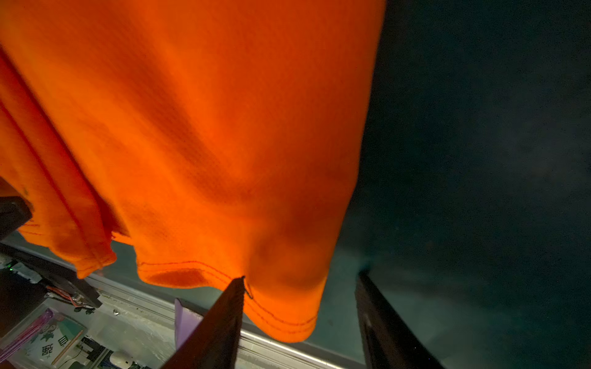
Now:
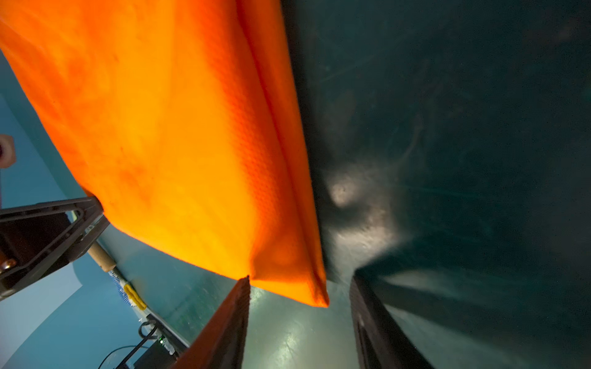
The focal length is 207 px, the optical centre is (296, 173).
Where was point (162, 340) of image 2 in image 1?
[14, 267]
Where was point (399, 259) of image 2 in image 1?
moved
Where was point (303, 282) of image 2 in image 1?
moved
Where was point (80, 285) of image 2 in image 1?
out of view
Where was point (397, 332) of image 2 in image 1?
on the gripper
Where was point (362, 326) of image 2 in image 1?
on the gripper
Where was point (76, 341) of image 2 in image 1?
out of view
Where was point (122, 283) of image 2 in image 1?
out of view
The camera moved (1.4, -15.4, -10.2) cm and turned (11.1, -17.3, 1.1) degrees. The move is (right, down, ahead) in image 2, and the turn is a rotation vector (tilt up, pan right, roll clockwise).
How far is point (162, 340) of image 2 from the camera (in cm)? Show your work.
Match in image 1: (14, 267)
Lens distortion: small, but non-square pixels can throw off triangulation
Depth by eye ≈ 44.4 cm
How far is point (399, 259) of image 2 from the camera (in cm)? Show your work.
Match in image 1: it moved, so can't triangulate
Depth by eye ≈ 7.8 cm
